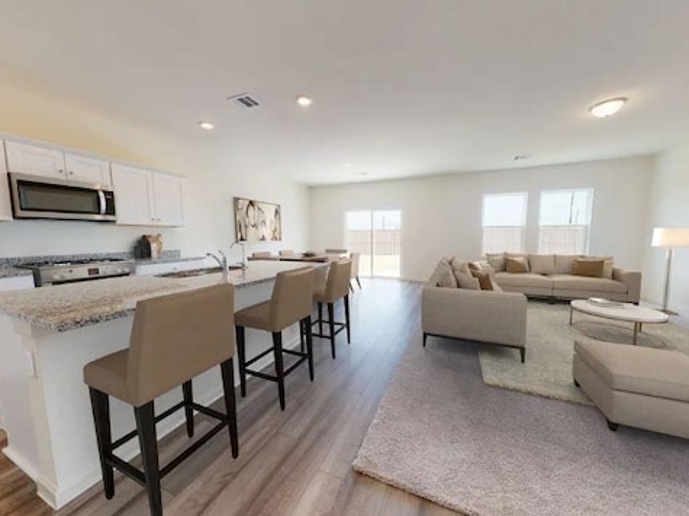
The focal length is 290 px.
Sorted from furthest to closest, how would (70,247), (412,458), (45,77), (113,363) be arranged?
1. (70,247)
2. (45,77)
3. (412,458)
4. (113,363)

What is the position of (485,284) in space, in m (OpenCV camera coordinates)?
(1.63, 0.31, 3.25)

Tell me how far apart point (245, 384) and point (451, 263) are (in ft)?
9.24

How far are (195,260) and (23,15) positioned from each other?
291cm

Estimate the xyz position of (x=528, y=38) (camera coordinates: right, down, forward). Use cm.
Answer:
(132, -156, 199)

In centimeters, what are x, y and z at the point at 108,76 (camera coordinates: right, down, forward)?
(-206, -159, 260)

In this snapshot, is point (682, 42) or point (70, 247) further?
point (70, 247)

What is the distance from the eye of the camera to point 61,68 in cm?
250

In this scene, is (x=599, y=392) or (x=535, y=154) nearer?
(x=599, y=392)

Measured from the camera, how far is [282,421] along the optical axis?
1.93 metres

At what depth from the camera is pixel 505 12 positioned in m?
1.76

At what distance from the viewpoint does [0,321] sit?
1464 millimetres

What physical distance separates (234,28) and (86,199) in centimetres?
255

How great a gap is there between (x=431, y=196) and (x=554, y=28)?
16.2 ft

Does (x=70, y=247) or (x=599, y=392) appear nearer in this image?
(x=599, y=392)

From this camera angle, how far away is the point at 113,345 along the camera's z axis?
1559 millimetres

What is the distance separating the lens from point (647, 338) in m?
3.06

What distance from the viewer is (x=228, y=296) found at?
58.5 inches

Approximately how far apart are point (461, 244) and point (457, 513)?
19.6 ft

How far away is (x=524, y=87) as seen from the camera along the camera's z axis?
2681 mm

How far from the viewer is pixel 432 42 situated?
2.06 meters

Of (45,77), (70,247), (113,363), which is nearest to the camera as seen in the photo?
(113,363)

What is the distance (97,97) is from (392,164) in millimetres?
4319
